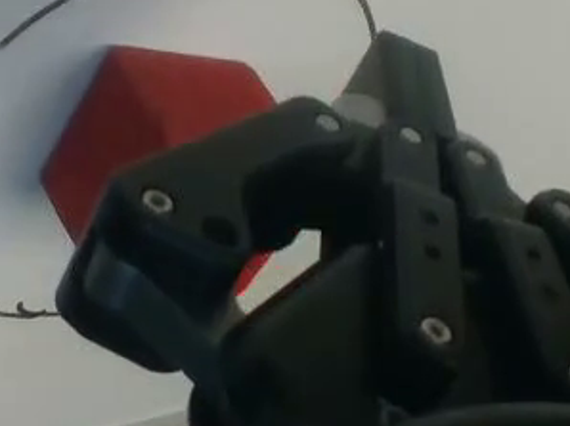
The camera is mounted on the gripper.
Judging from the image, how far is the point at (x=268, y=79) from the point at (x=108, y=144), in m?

0.062m

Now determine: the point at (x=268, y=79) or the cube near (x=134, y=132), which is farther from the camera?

the point at (x=268, y=79)

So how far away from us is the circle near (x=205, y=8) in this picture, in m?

0.306m

